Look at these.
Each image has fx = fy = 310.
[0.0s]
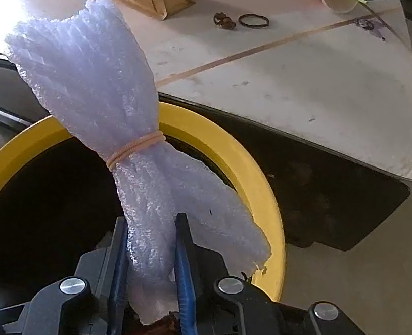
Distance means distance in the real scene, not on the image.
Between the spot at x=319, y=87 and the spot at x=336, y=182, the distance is 12.6 cm.
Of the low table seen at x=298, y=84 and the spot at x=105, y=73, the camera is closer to the spot at x=105, y=73.
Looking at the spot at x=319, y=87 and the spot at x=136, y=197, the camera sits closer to the spot at x=136, y=197.
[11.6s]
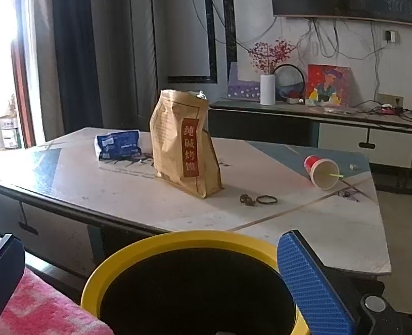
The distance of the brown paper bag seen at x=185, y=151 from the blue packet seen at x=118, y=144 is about 41.4 cm.
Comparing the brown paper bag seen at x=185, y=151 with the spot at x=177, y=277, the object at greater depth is the brown paper bag seen at x=185, y=151.
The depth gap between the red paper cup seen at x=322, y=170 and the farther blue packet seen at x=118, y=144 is 27.3 cm.
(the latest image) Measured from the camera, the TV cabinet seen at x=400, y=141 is 158.5 cm away.
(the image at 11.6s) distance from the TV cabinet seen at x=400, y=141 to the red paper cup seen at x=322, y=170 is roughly 117.8 cm
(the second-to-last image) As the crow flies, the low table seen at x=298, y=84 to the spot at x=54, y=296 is 39.3 cm.
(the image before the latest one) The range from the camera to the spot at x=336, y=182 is 38.2 cm.
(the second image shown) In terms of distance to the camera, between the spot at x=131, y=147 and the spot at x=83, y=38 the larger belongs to the spot at x=83, y=38.
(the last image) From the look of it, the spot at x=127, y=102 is 226.8 cm from the camera.
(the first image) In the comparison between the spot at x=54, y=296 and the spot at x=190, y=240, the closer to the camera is the spot at x=54, y=296.
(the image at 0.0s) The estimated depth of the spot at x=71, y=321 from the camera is 6.6 cm.
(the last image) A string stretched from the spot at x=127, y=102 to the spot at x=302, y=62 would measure 132.4 cm.
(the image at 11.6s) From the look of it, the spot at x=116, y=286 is 38.1 cm from the camera.
